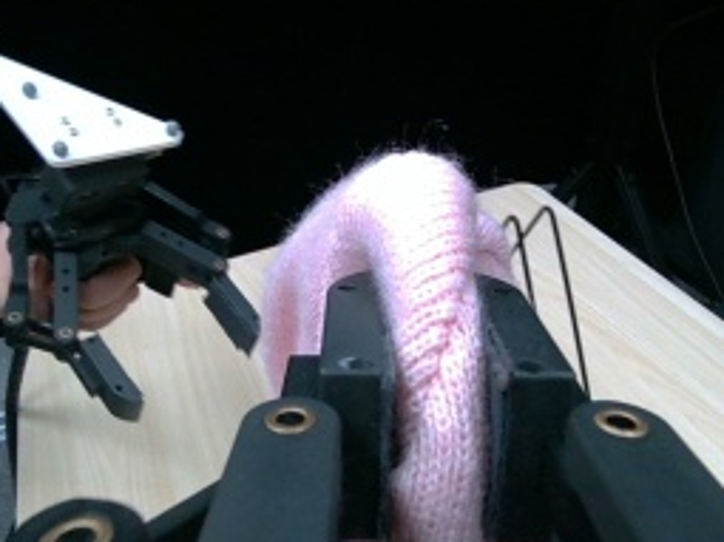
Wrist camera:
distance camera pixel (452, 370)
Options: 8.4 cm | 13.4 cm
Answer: 8.4 cm
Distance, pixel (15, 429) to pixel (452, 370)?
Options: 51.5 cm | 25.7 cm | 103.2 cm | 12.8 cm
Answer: 51.5 cm
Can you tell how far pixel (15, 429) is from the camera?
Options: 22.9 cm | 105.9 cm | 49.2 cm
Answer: 49.2 cm
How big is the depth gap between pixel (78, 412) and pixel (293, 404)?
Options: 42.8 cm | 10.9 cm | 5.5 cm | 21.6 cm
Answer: 42.8 cm
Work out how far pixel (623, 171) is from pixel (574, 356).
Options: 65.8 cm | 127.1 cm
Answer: 127.1 cm
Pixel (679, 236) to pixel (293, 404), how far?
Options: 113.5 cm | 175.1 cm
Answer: 175.1 cm
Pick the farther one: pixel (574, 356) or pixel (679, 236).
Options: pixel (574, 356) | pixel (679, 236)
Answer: pixel (679, 236)
